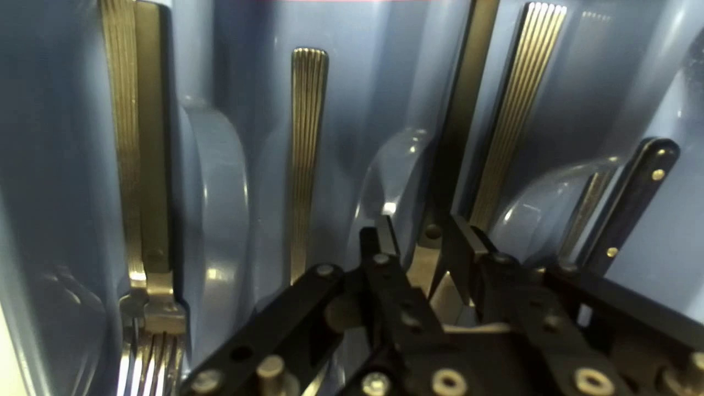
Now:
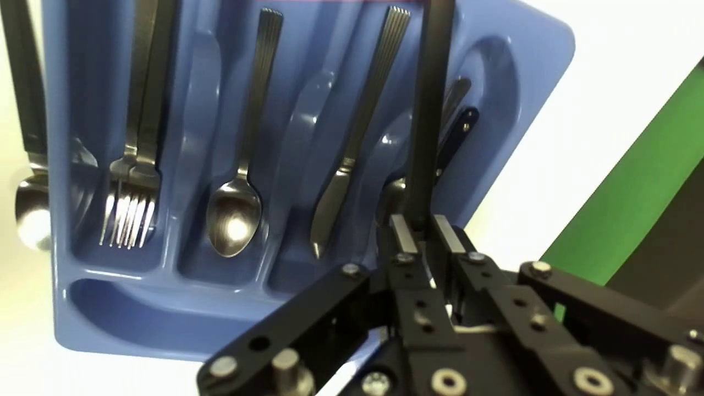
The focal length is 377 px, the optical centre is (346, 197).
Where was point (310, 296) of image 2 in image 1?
on the gripper
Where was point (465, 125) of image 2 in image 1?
[657, 171]
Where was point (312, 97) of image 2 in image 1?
[389, 170]
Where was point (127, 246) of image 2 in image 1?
out of view
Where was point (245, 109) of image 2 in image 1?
[289, 202]
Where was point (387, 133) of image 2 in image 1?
[516, 203]
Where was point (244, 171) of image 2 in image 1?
hidden
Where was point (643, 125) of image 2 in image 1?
out of view
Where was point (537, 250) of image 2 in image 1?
out of view
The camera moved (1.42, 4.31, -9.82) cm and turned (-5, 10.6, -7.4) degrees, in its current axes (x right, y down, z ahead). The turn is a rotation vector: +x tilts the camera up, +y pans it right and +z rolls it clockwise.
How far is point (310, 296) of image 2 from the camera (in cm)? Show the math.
In image 1: it moves with the camera, so can't triangulate
Estimated depth ≈ 10.8 cm
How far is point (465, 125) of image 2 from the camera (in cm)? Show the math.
In image 1: (657, 171)
Lens distortion: small
With the camera's turn undone = (657, 171) rotated by (5, -10.6, 7.4) degrees = (558, 174)
Parallax in x = 558 - 465 = 93 px
Pixels from centre = 558 - 346 = 212 px
Depth = (focal length * move right - pixels from centre * move ahead) / parallax = (377 * 1.42 - 212 * (-9.82)) / 93 = (535.34 - (-2081.84)) / 93 = 2617.18 / 93 = 28.1 cm
